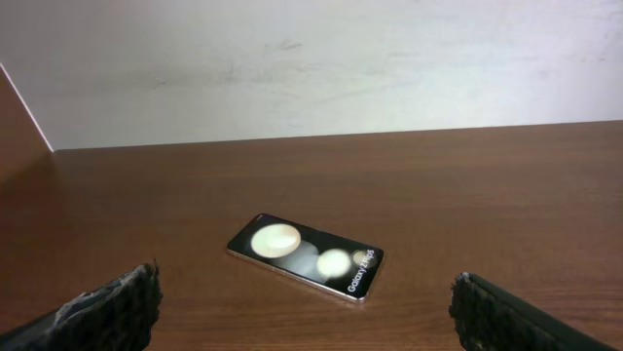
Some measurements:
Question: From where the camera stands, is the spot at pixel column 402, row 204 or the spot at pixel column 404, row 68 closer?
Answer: The spot at pixel column 402, row 204.

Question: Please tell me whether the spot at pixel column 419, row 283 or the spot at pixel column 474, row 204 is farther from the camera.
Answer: The spot at pixel column 474, row 204.

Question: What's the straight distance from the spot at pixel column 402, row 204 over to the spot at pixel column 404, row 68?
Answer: 10.6 in.

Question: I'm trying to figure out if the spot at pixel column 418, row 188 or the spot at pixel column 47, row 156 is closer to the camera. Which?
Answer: The spot at pixel column 418, row 188.

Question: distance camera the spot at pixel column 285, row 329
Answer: 10.7 in.

